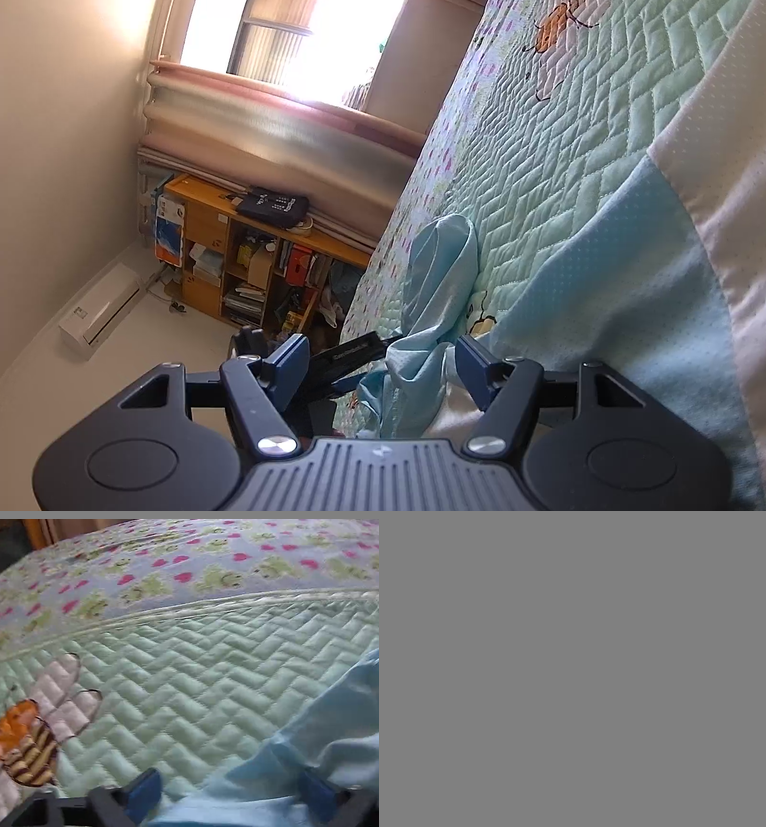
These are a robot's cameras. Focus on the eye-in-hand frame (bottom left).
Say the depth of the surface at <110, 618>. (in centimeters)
32 cm
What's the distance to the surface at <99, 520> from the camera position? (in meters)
1.47 m
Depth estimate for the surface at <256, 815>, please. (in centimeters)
11 cm
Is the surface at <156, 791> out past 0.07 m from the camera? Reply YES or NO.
YES
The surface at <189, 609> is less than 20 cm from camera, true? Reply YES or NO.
NO
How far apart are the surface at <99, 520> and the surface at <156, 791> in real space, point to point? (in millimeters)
1743 mm
